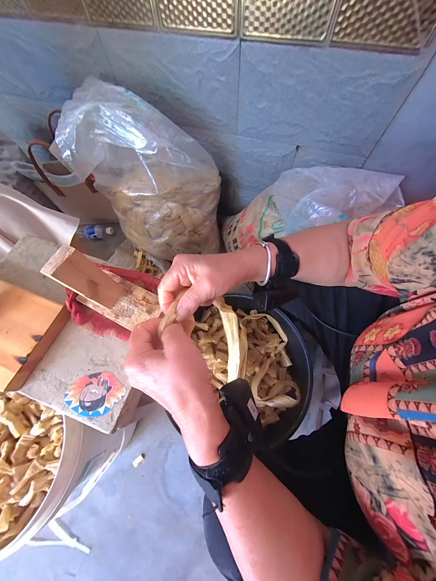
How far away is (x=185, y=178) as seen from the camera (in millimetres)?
658

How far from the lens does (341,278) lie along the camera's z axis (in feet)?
1.051

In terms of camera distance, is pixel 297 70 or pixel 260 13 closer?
pixel 260 13

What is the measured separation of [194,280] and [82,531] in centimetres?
84.5

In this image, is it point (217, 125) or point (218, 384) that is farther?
point (217, 125)

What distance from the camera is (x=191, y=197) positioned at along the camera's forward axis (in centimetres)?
68.4

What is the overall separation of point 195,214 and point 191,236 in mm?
79

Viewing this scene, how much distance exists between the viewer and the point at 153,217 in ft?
2.226

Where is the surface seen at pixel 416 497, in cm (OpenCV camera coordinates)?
(16.4, 17.1, 16.5)

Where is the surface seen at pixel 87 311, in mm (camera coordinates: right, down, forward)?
(-226, 37, 346)

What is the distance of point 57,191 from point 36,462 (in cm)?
87.4

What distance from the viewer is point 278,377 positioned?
468 mm

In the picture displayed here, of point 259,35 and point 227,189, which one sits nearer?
point 259,35

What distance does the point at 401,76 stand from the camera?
448 millimetres

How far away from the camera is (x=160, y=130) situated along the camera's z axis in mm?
553

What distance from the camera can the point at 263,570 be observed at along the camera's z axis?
16.5 cm

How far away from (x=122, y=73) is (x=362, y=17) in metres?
0.602

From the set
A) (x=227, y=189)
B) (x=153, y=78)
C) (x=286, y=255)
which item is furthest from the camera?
(x=227, y=189)

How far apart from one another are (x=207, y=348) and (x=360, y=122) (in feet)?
2.321

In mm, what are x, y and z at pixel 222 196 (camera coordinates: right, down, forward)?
(19, -439, 936)

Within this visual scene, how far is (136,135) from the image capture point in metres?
0.510

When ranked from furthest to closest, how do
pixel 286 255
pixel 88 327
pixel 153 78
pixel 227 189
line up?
pixel 227 189 → pixel 153 78 → pixel 88 327 → pixel 286 255

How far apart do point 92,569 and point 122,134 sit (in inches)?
45.10
